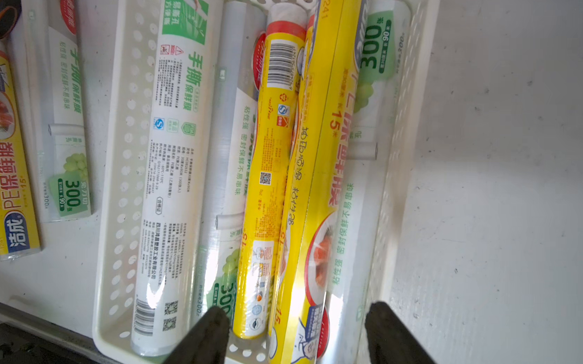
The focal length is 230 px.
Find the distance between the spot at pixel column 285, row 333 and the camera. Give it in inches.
~7.1 inches
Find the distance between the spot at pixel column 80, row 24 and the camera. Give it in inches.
~12.3 inches
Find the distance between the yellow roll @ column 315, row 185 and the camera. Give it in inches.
~6.8 inches
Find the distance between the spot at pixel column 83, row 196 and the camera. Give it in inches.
~12.2 inches
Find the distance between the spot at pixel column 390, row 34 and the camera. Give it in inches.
~7.3 inches
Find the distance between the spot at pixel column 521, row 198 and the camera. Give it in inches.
~8.0 inches
